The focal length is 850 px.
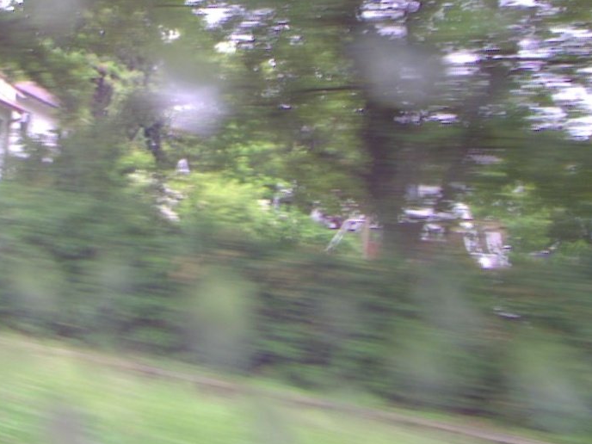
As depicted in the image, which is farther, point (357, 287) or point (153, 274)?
point (153, 274)

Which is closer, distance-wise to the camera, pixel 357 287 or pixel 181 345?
pixel 357 287

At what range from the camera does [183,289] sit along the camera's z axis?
31.3ft

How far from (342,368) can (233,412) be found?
3679 mm

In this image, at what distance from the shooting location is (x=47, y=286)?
32.7 ft

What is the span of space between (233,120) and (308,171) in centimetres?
326

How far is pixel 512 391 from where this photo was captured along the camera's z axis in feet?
28.8

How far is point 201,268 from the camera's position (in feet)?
30.2

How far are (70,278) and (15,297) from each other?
0.87 m

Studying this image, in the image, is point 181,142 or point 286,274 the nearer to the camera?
point 286,274

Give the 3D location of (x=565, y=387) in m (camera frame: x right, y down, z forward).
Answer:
(2.43, 1.49, 8.48)

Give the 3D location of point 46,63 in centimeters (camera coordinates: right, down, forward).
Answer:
(-549, -340, 1828)

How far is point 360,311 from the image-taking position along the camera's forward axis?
906 cm

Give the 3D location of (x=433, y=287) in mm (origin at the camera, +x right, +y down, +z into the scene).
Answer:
(1408, 686, 9504)

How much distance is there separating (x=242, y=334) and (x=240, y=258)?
881mm

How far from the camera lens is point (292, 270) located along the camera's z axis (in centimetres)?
938

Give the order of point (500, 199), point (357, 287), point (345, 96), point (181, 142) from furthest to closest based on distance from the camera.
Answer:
point (345, 96), point (181, 142), point (500, 199), point (357, 287)

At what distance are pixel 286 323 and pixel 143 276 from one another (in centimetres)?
175

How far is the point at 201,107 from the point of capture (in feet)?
36.0

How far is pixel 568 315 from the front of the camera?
8.39m

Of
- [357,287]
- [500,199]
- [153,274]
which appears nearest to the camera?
[357,287]

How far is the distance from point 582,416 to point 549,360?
1.82 feet

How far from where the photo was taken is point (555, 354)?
843 cm
